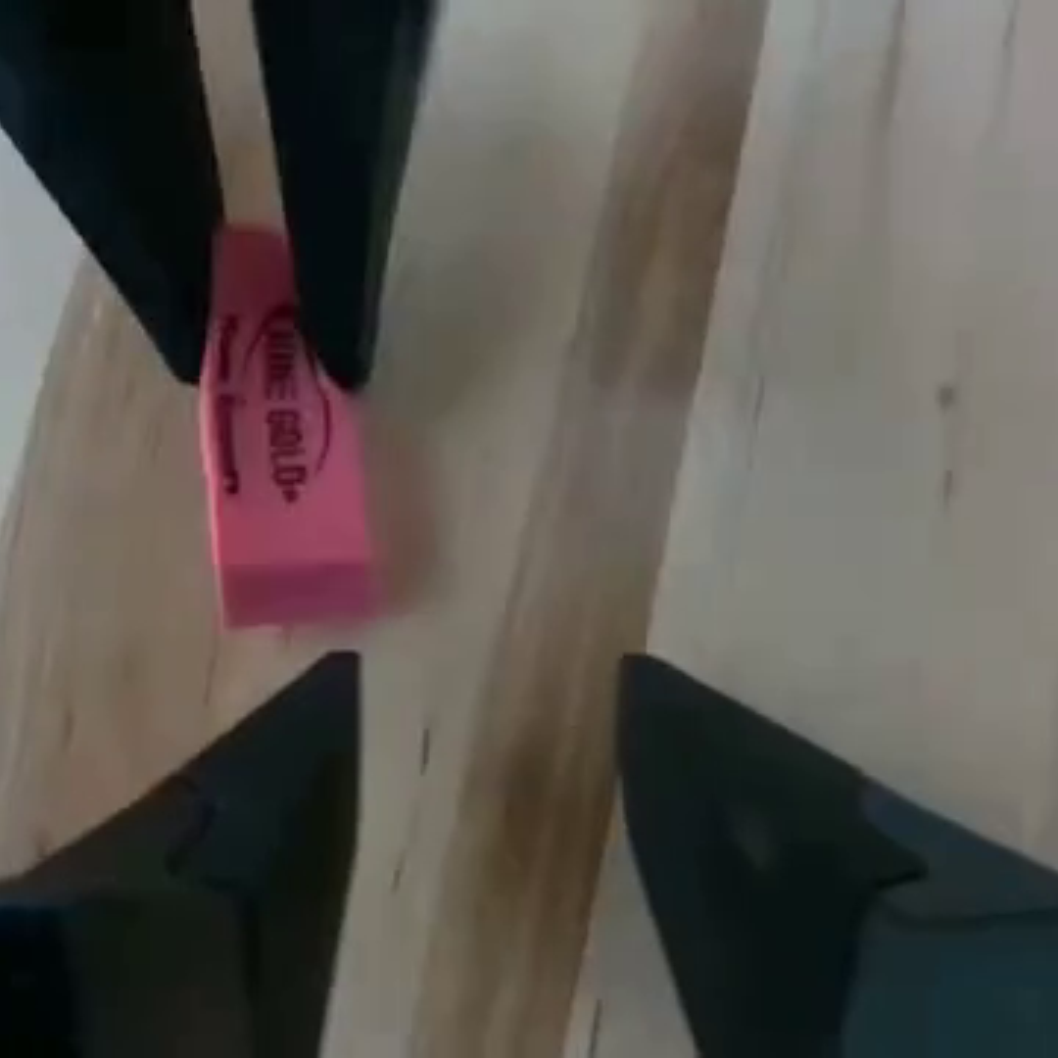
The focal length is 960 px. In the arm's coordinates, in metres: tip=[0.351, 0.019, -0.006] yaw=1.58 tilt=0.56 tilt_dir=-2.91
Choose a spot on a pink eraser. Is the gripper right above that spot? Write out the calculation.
Pink eraser: at (289, 539)
Where the gripper would land: (508, 704)
Gap right in the picture ≈ -0.024 m
Gap up in the picture ≈ 0.019 m
Picture right, in the arm's axes = (cos(yaw), sin(yaw)) = (cos(1.58), sin(1.58)) = (-0.009, 1.000)
Picture up, in the arm's axes = (-sin(yaw), cos(yaw)) = (-1.000, -0.009)
Move = gap right × picture right + gap up × picture up = -0.024 × (-0.009, 1.000) + 0.019 × (-1.000, -0.009) = (-0.019, -0.024) m
New position = tip + move = (0.351, 0.019) + (-0.019, -0.024) = (0.332, -0.005) m
Distance to move = √((-0.019)² + (-0.024)²) = 0.031 m
Lined up (within 0.02 m)? 0.031 ≥ 0.02, so no
